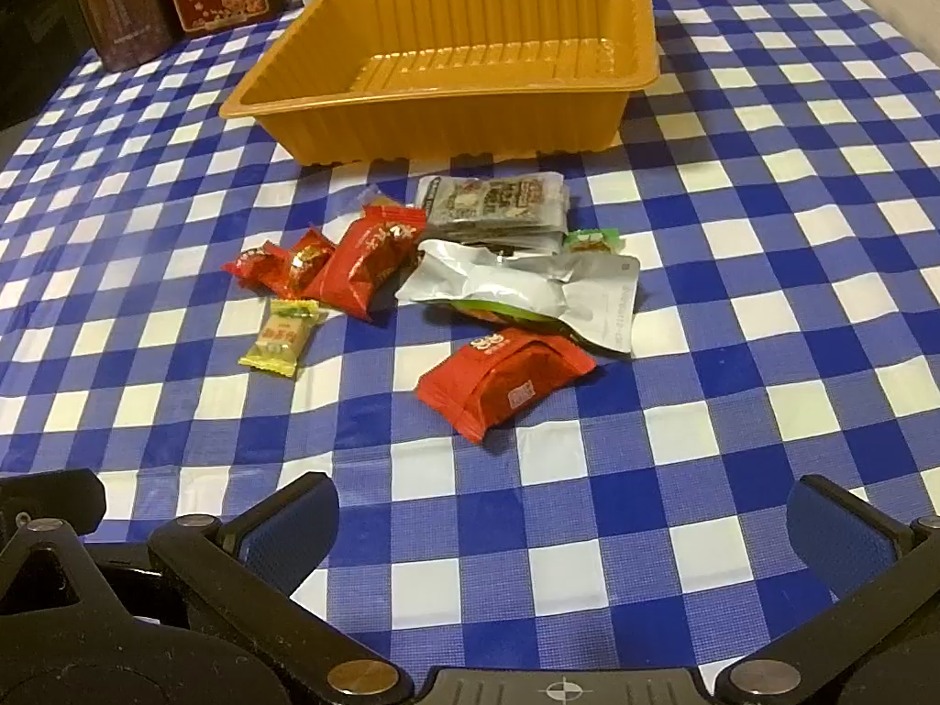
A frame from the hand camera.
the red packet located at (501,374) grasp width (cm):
3.6
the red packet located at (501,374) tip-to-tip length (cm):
6.4
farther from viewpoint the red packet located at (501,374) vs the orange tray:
orange tray
